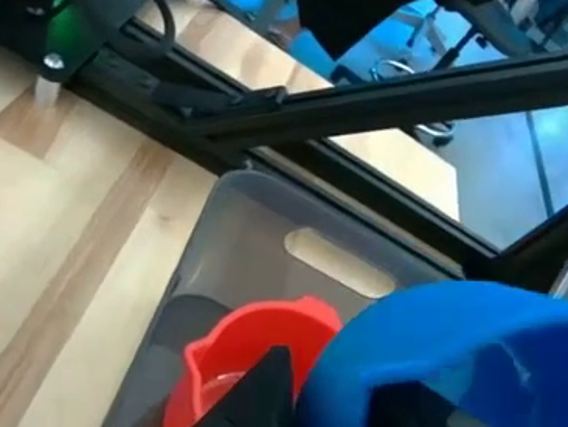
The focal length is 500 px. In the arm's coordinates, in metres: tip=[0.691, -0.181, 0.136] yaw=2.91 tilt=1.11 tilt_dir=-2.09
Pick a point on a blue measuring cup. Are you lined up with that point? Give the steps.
Blue measuring cup: at (529, 401)
Spot straight below the gripper: (316, 368)
Error right in the image ≈ 0.053 m
Error up in the image ≈ -0.001 m
Image right, in the arm's axes = (cos(yaw), sin(yaw)) = (cos(2.91), sin(2.91)) = (-0.973, 0.230)
Image up, in the arm's axes = (-sin(yaw), cos(yaw)) = (-0.230, -0.973)
Move = error right * image right + error up * image up = 0.053 * (-0.973, 0.230) + (-0.001) * (-0.230, -0.973) = (-0.051, 0.013) m
Target = tip + move = (0.691, -0.181) + (-0.051, 0.013) = (0.640, -0.168) m
Distance to move = sqrt((-0.051)^2 + 0.013^2) = 0.053 m
Lined up (within 0.02 m)? 0.053 >= 0.02, so no
